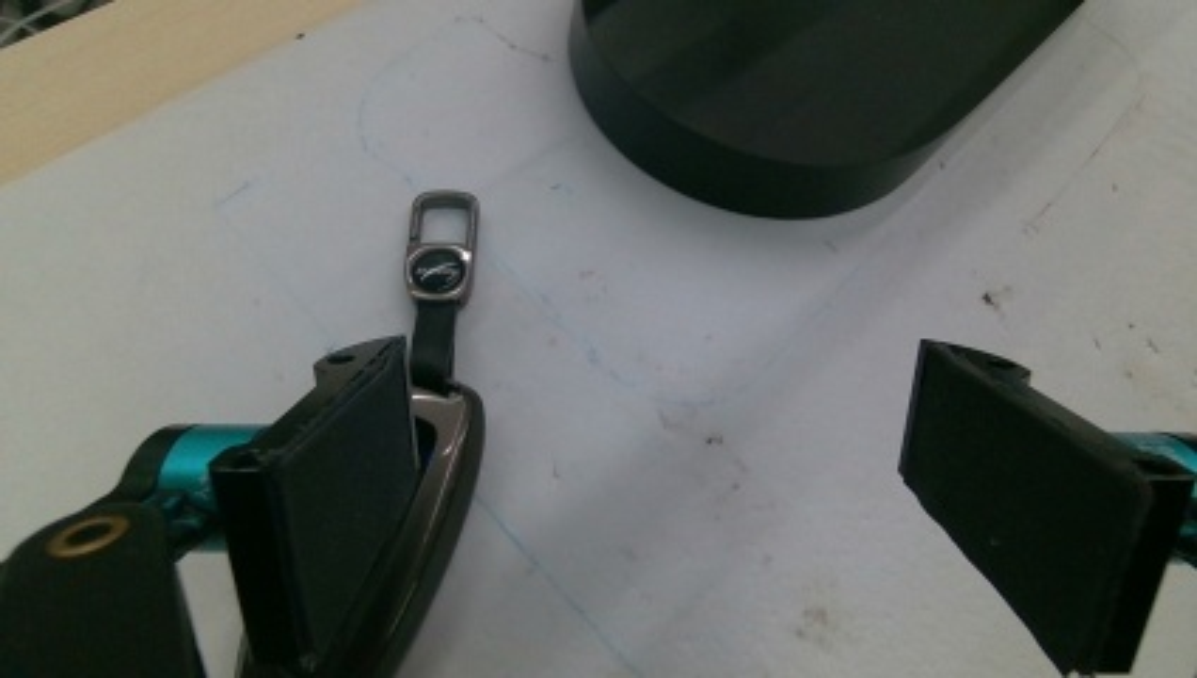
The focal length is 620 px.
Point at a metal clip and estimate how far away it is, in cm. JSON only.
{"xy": [438, 261], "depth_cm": 19.0}
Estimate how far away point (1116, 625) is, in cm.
6.3
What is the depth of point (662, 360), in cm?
19.3
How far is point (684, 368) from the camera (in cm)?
19.3
